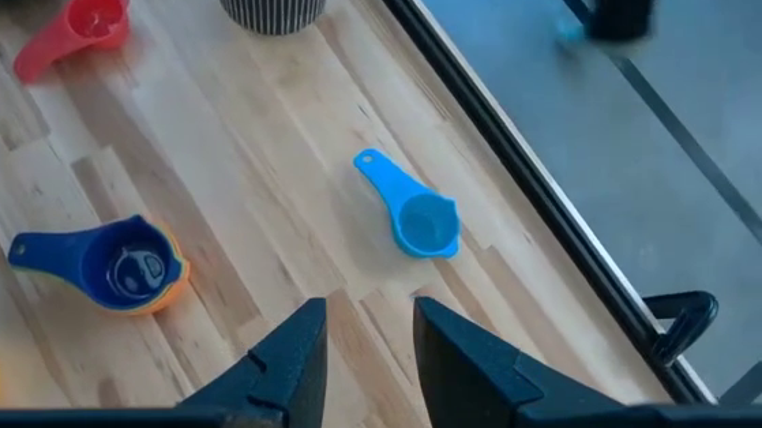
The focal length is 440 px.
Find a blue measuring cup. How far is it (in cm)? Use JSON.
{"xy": [424, 217], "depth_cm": 45.8}
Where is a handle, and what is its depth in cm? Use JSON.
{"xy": [397, 186], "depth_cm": 45.1}
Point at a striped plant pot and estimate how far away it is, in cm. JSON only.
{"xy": [273, 14], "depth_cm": 47.8}
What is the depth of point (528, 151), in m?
0.518
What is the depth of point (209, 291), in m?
0.432
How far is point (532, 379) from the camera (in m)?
0.066
